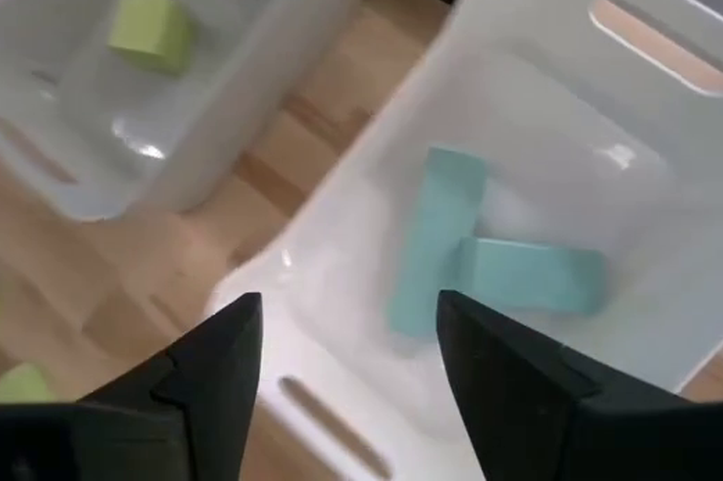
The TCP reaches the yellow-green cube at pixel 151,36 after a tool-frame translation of 95 millimeters left, 70 millimeters up and 161 millimeters forward.
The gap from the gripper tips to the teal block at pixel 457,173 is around 134 millimeters.
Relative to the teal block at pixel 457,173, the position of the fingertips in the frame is lower.
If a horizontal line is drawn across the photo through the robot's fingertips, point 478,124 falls above it.
